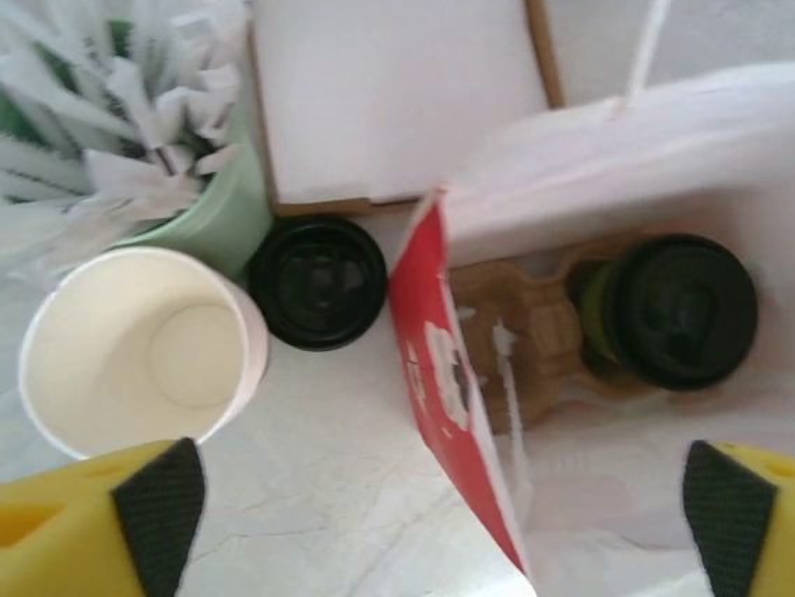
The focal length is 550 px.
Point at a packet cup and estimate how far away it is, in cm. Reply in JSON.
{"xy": [231, 218], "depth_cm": 28.3}
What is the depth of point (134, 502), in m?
0.07
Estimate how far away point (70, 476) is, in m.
0.08
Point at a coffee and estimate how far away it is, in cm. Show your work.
Pixel: (681, 309)
Edge pixels: (612, 262), (743, 358)
Apparent size = sqrt((743 - 612)**2 + (358 - 262)**2) = 162 px
Physical size ~ 8.5 cm
Distance = focal length * physical size / apparent size = 550 * 8.5 / 162 = 28.9 cm
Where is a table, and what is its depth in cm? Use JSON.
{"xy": [322, 484], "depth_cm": 37.0}
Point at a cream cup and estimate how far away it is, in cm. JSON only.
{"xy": [139, 346], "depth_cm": 30.3}
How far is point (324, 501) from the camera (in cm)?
36.8
